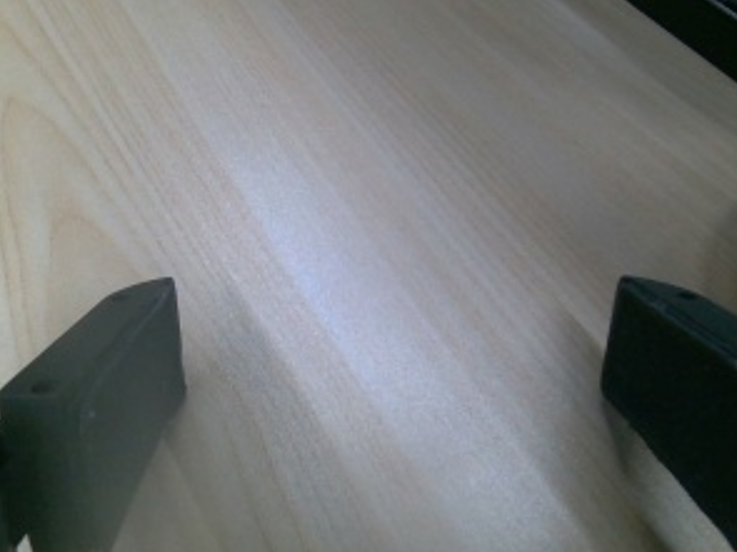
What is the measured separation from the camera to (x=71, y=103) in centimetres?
13.7

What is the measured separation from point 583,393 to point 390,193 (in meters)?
0.058

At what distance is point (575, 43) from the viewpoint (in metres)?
0.150

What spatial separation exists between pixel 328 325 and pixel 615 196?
0.072 metres

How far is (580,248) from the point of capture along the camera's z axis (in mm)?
118

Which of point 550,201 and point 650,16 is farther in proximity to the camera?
point 650,16

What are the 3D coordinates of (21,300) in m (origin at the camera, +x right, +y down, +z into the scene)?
(-0.072, 0.005, 0.109)

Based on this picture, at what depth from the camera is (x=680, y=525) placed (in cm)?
9.3

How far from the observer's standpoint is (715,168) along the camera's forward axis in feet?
0.426

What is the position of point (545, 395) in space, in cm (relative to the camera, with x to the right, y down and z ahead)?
(3.3, 2.2, 10.3)

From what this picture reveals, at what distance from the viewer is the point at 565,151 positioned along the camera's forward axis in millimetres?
132

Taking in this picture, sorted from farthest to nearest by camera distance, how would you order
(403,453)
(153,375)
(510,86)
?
(510,86), (403,453), (153,375)

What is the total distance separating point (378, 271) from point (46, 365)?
0.068 m

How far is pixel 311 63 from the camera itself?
0.146 meters

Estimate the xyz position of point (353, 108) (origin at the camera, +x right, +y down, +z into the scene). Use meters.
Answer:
(-0.004, -0.042, 0.138)

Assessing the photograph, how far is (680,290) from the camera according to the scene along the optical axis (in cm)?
8.4

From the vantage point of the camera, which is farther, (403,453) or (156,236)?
(156,236)

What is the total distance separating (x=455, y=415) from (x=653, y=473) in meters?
0.035

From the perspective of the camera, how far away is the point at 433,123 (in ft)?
0.444

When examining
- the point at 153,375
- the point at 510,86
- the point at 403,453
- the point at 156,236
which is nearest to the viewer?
the point at 153,375

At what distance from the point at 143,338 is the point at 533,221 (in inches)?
3.37
